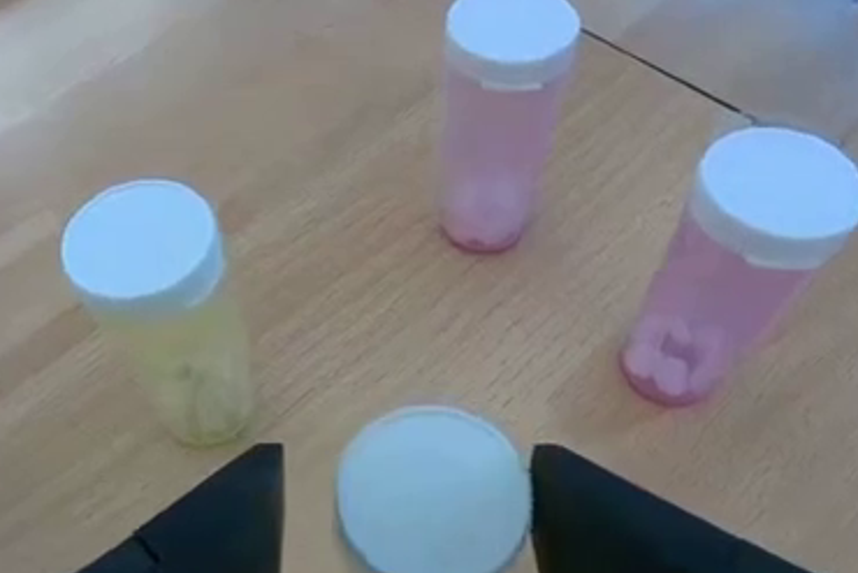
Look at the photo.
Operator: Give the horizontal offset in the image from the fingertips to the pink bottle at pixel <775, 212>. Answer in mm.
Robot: 62 millimeters to the right or so.
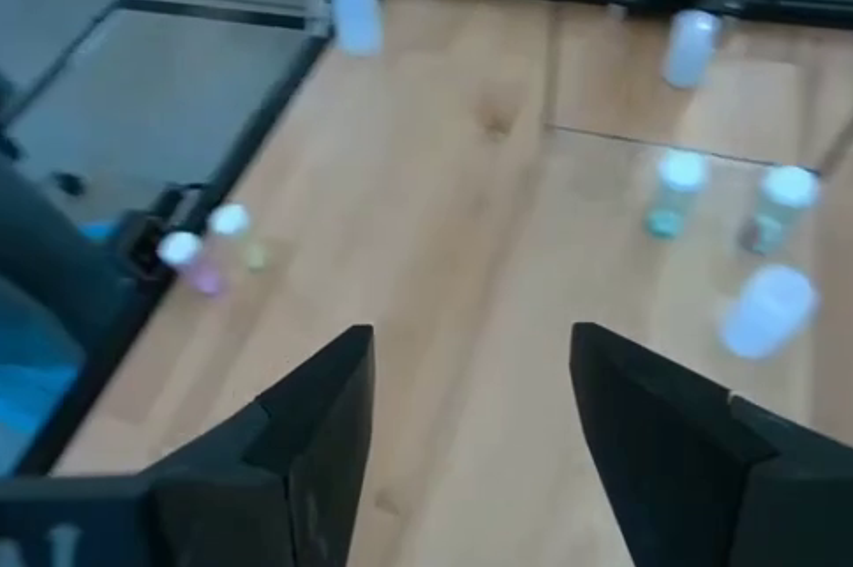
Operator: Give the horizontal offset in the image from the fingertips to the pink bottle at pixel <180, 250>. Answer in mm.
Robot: 200 millimeters to the left or so.
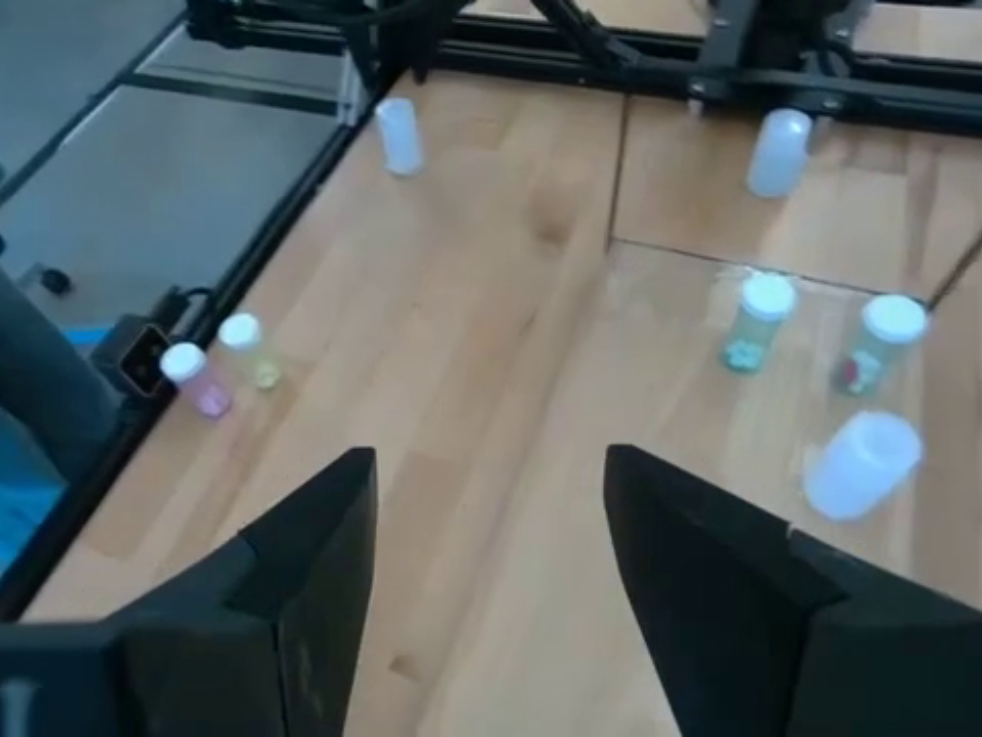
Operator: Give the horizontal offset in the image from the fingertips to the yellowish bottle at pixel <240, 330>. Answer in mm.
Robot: 147 millimeters to the left or so.
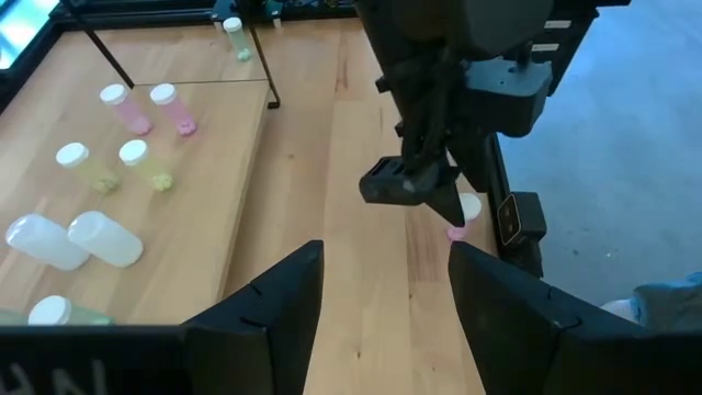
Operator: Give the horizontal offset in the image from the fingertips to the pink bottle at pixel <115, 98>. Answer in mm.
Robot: 279 millimeters to the left or so.
